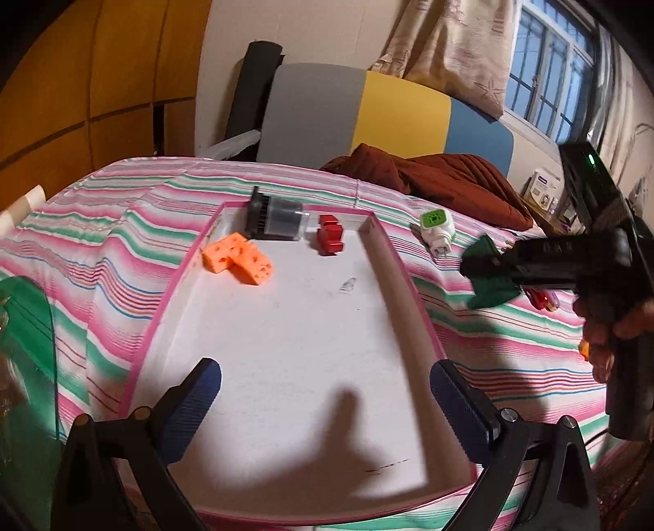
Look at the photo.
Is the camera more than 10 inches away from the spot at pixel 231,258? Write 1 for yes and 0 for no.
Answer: 0
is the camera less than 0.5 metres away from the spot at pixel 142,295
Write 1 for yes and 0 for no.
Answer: 1
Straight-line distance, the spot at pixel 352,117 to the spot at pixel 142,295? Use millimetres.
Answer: 955
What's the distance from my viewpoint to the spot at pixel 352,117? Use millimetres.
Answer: 815
